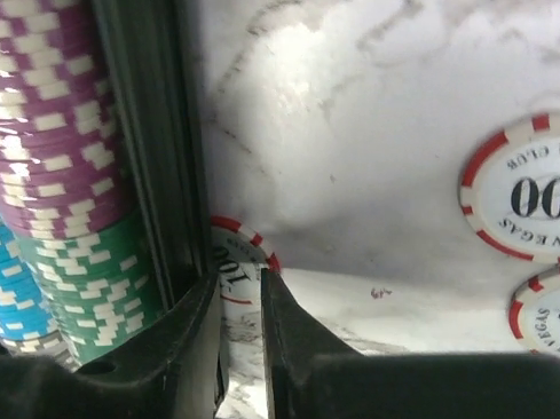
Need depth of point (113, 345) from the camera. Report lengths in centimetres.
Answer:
14 centimetres
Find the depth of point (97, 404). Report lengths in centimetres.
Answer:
4 centimetres
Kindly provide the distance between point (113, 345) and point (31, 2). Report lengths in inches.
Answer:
4 inches
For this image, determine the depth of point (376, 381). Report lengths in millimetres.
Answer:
33 millimetres
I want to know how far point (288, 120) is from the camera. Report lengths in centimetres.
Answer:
12 centimetres
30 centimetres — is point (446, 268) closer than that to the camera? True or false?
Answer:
true
